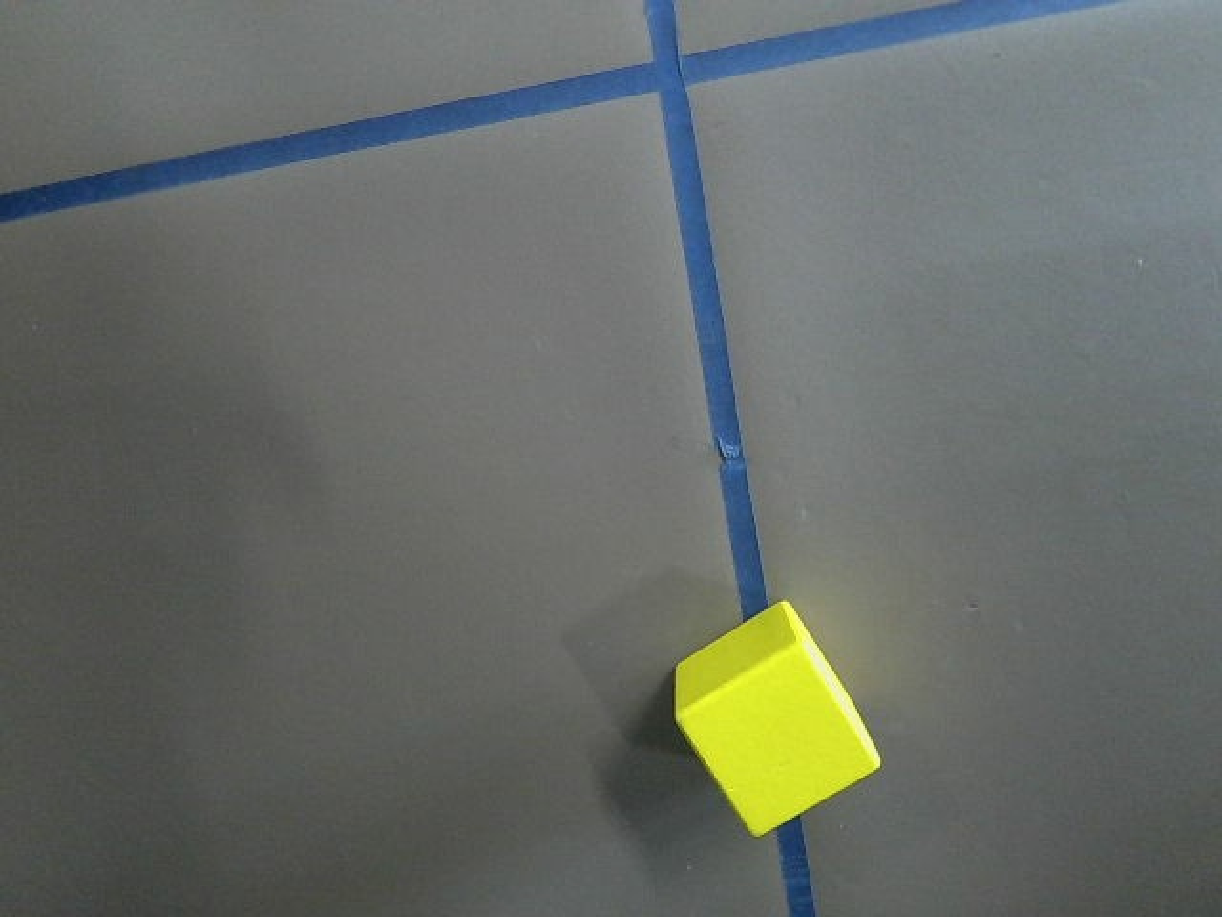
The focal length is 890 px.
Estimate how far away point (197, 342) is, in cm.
32.5
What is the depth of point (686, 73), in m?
0.30
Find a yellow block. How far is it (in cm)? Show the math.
Position in the image: (766, 711)
Opposite edges: (718, 638), (820, 800)
Size in the image = sqrt((820 - 718)^2 + (800 - 638)^2) = 191 px
Actual size ≈ 6.4 cm
Depth = focal length * actual size / size in the image = 890 * 6.4 / 191 = 29.8 cm
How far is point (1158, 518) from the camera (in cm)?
31.2
